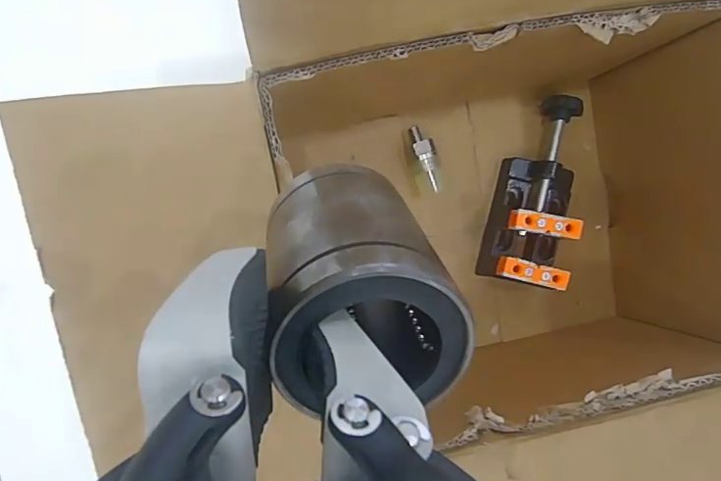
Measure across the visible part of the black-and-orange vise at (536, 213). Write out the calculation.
True span ≈ 15.6 cm
Endpoints: (520, 281), (566, 95)
Span in pixels = √((566 − 520)² + (281 − 95)²) = 192 px
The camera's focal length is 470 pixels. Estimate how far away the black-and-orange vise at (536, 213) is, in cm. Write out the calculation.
Depth = focal length × true span ÷ span in pixels = 470 × 15.6 ÷ 192 = 38.2 cm
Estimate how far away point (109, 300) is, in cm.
22.0
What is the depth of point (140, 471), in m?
0.078
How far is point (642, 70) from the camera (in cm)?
34.5
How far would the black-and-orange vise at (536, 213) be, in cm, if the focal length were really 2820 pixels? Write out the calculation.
Depth = focal length × true span ÷ span in pixels = 2820 × 15.6 ÷ 192 = 229.1 cm
